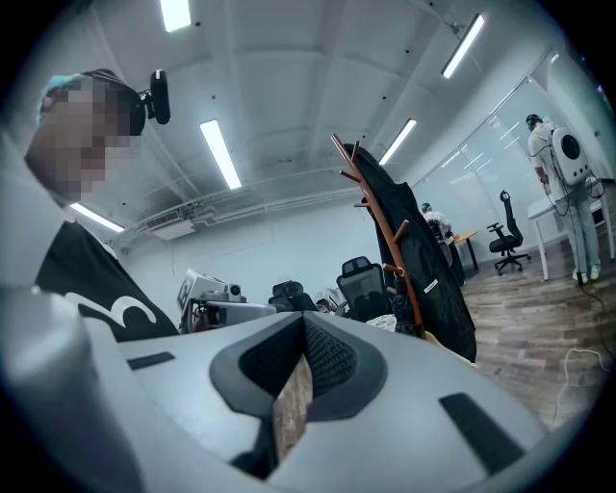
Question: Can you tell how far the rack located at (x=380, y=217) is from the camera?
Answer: 52.7 centimetres

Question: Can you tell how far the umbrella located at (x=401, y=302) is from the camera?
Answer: 43.0 centimetres

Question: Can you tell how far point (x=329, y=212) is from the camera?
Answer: 369.4 centimetres

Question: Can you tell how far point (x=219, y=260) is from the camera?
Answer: 304.1 centimetres

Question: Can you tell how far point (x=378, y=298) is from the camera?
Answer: 144.4 centimetres

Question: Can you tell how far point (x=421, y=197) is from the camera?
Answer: 327.3 centimetres

